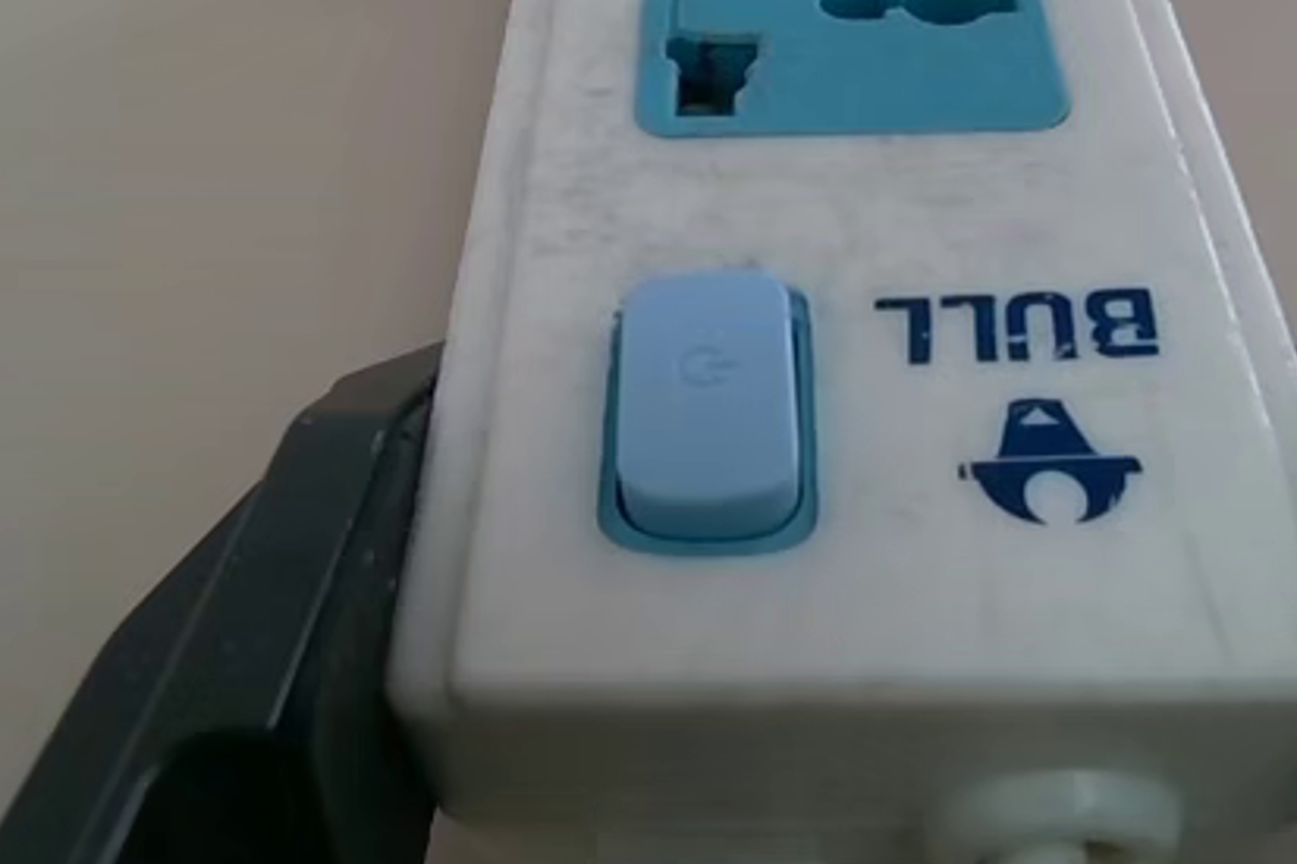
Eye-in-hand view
The pale blue switch has a width of 1 cm.
The camera sees the pale blue switch at a depth of 7 cm.
